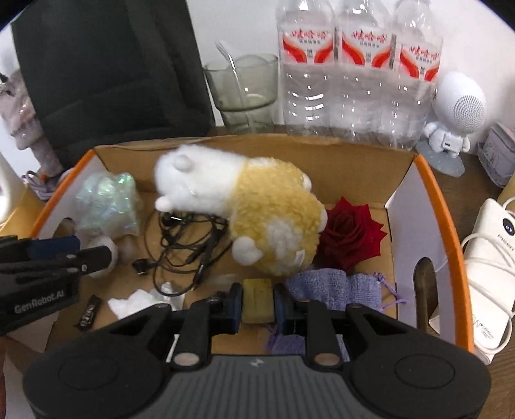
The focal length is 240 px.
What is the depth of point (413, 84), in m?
0.18
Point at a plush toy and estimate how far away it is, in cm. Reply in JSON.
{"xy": [257, 213], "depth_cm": 12.7}
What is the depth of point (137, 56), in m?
0.16
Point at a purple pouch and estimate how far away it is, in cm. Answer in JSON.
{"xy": [332, 287], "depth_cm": 13.6}
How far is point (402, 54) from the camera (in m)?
0.16
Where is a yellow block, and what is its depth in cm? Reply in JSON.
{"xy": [257, 300], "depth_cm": 12.1}
